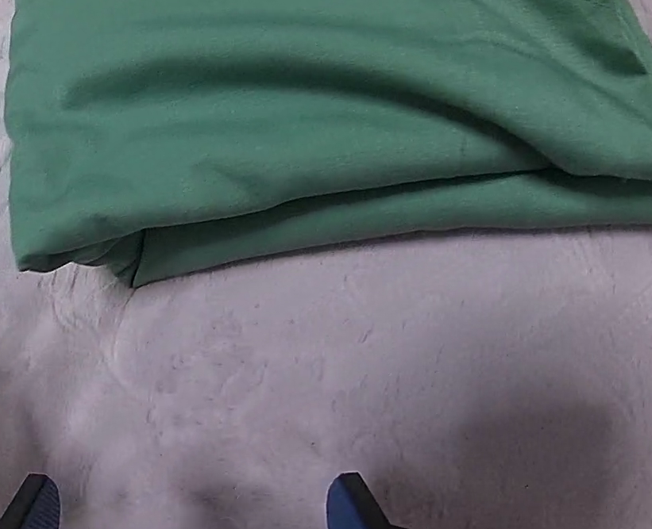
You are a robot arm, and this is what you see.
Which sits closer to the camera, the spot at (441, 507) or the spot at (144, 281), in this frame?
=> the spot at (441, 507)
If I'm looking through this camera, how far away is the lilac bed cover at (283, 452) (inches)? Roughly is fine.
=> 6 inches
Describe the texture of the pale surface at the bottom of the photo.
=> It looks soft and slightly uneven, with fine creases and wrinkles.
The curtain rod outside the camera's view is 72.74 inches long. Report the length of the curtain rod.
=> The curtain rod is 72.74 inches long.
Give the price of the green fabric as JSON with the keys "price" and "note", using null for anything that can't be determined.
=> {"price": null, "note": "The price can't be told from the photo."}
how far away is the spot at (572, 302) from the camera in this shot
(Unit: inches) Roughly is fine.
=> 5 inches
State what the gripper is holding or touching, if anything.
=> The gripper doesn't appear to be holding anything; its jaws are apart with nothing between them but the surface in view.
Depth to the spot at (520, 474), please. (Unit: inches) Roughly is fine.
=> 5 inches
